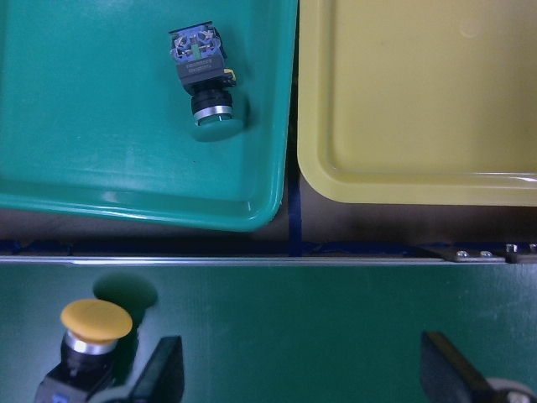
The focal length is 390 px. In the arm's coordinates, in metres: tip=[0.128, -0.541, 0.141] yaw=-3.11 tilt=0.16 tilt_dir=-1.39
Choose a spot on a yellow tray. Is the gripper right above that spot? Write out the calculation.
Yellow tray: at (418, 90)
Spot straight below the gripper: (293, 301)
Gap right in the image ≈ 0.100 m
Gap up in the image ≈ 0.147 m
Image right, in the arm's axes = (cos(yaw), sin(yaw)) = (cos(-3.11), sin(-3.11)) = (-1.000, -0.032)
Image up, in the arm's axes = (-sin(yaw), cos(yaw)) = (0.032, -1.000)
Move = gap right × image right + gap up × image up = 0.100 × (-1.000, -0.032) + 0.147 × (0.032, -1.000) = (-0.095, -0.150) m
New position = tip + move = (0.128, -0.541) + (-0.095, -0.150) = (0.033, -0.691) m
Length of the move = √((-0.095)² + (-0.150)²) = 0.178 m
Lined up (within 0.02 m)? 0.178 ≥ 0.02, so no
